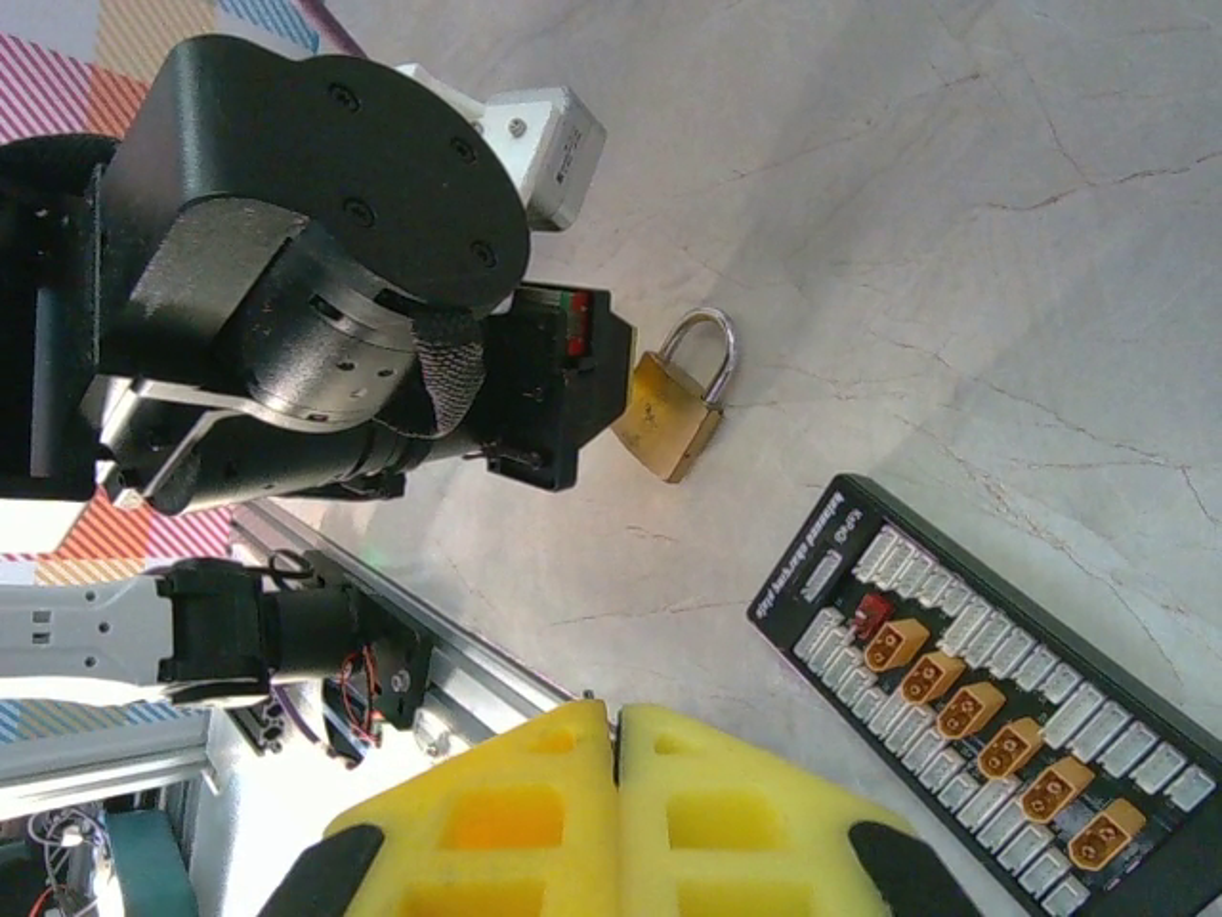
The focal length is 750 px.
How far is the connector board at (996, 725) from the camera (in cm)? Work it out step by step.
Actual span ~ 6.9 cm
Edges: (932, 811), (1068, 631)
Span in the image = sqrt((1068 - 932)**2 + (811 - 631)**2) = 226 px
Distance = focal length * actual span / span in the image = 750 * 6.9 / 226 = 22.9 cm
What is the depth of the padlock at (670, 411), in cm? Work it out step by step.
Actual span ~ 7.6 cm
Edges: (648, 469), (711, 307)
Span in the image = sqrt((711 - 648)**2 + (469 - 307)**2) = 174 px
Distance = focal length * actual span / span in the image = 750 * 7.6 / 174 = 32.8 cm
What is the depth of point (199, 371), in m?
0.152
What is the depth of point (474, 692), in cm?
43.9
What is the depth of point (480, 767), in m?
0.074
